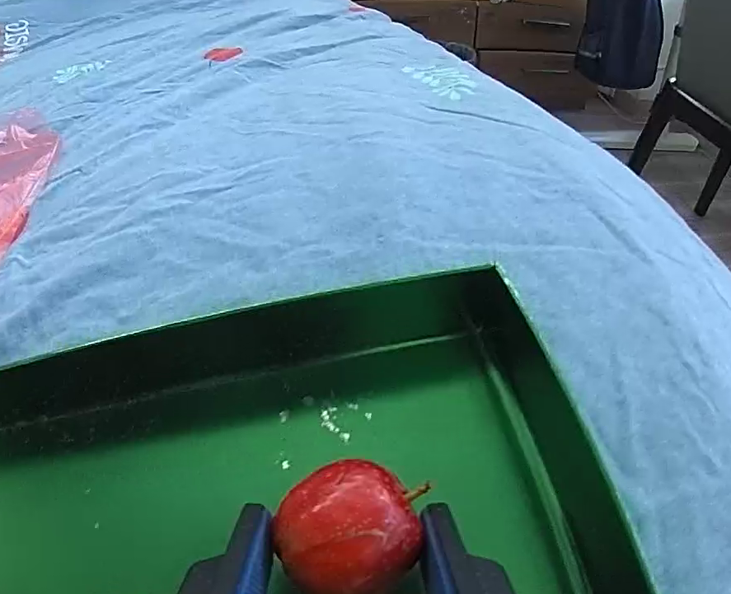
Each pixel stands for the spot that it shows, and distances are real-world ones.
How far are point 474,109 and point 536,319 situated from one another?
0.208 metres

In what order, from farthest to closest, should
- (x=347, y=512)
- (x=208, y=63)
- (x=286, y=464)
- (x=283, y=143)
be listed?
(x=208, y=63) > (x=283, y=143) > (x=286, y=464) > (x=347, y=512)

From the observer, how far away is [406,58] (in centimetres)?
44.9

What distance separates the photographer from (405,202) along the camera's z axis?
0.245 m

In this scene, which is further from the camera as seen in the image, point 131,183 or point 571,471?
point 131,183

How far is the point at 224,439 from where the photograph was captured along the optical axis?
159mm

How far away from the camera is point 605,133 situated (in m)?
1.446

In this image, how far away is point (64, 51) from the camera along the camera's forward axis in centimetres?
60.1

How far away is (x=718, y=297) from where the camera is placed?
205mm

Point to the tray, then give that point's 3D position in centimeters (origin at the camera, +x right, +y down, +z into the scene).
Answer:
(532,344), at (5.1, 1.3, 14.8)

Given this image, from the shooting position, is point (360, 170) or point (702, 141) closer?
point (360, 170)

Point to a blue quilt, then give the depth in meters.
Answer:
[277,147], 0.293 meters

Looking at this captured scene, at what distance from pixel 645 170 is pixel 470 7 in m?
0.677

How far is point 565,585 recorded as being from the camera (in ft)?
0.392

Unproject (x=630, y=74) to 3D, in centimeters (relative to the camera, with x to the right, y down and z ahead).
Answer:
(74.8, -66.6, 120.8)

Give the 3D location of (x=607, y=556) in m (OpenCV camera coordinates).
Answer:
(0.066, 0.066, 0.110)

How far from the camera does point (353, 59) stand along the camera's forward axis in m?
0.436

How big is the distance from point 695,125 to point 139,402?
2.973 ft

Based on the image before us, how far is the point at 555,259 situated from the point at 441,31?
1.308 m

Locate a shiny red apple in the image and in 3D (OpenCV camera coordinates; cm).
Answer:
(349, 546), at (-0.3, 5.1, 9.5)
